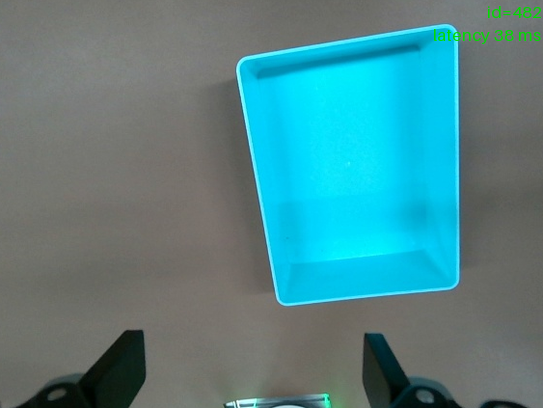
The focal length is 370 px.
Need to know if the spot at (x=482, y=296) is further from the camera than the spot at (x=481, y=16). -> Yep
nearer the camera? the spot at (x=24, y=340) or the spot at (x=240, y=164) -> The spot at (x=240, y=164).
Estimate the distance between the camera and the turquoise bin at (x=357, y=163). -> The depth is 53.5cm.
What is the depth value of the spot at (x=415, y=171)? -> Somewhere near 53.1cm.
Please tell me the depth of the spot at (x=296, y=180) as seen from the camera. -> I'd estimate 55.1cm.
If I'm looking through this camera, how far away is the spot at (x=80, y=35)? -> Its depth is about 51.1cm.
